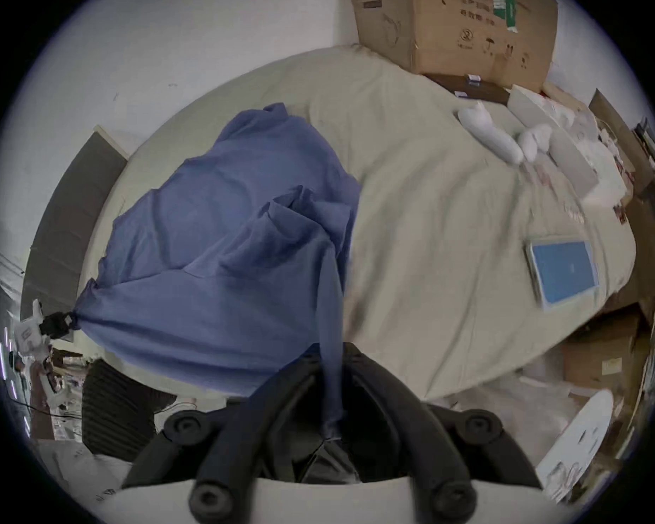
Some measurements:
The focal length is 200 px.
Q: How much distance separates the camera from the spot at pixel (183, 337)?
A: 0.209 meters
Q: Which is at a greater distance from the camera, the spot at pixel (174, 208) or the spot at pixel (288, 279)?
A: The spot at pixel (174, 208)
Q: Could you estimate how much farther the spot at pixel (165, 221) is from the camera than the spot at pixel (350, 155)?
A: 0.038 meters
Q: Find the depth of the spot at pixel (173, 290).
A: 0.231 meters
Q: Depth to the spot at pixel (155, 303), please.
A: 0.227 meters
